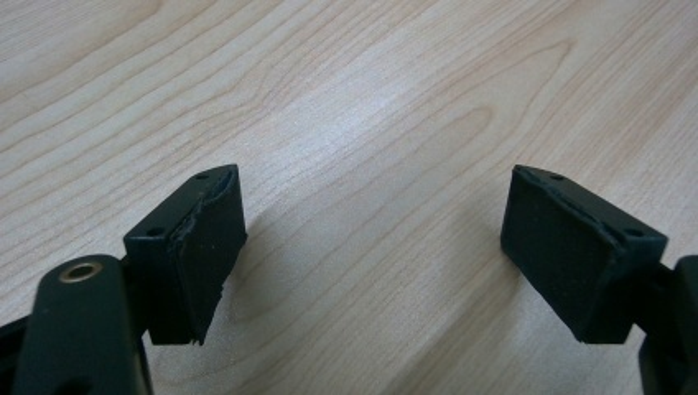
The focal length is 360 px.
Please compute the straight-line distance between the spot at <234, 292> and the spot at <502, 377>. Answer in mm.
~73 millimeters
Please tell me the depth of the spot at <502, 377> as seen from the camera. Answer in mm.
Roughly 89 millimeters.
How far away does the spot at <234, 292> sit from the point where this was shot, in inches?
About 3.8 inches.
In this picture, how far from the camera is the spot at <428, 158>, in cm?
Roughly 11.5 centimeters.
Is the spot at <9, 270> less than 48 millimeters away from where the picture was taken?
no
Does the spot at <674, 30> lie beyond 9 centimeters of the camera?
yes
